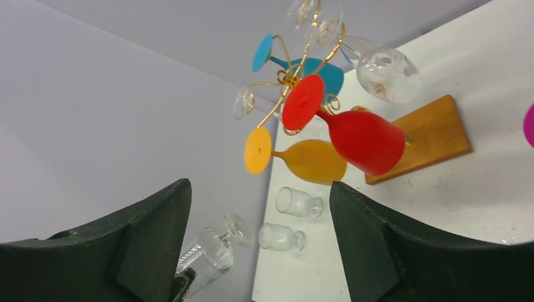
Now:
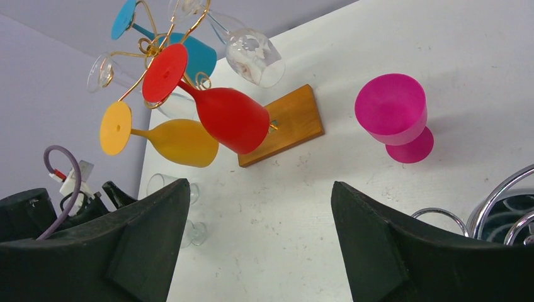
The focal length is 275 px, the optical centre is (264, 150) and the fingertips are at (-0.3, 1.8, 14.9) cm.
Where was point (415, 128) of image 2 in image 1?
out of view
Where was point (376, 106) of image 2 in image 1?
out of view
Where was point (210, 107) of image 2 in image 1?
[342, 130]
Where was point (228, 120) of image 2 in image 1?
[361, 143]
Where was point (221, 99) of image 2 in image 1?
[354, 122]
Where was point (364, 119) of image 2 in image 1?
out of view
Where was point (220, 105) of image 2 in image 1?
[352, 128]
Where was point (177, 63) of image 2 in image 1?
[313, 94]
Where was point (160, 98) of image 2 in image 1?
[298, 127]
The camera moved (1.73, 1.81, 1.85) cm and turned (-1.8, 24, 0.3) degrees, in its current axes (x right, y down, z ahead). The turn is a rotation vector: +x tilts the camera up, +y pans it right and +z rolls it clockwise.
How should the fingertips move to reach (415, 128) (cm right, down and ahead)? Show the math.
Same point in image 1: out of view, so can't triangulate
Depth ≈ 32.9 cm
Right of the camera ≈ 18.3 cm
Down from the camera ≈ -2.7 cm
Offset = (right, down, depth) − fingertips = (18.3, -2.7, 32.9) − (-0.3, 1.8, 14.9) = (18.6, -4.5, 18.0) cm
Between the fingers? no
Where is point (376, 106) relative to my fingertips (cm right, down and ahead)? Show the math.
Same point in image 1: out of view, so can't triangulate
Depth ≈ 35.8 cm
Right of the camera = (x − centre x) × depth / focal length = (376 − 264) × 35.8 / 275 = 14.6 cm
Down from the camera = (y − centre y) × depth / focal length = (106 − 150) × 35.8 / 275 = -5.7 cm
Offset = (right, down, depth) − fingertips = (14.6, -5.7, 35.8) − (-0.3, 1.8, 14.9) = (14.9, -7.5, 20.9) cm
Between the fingers? no
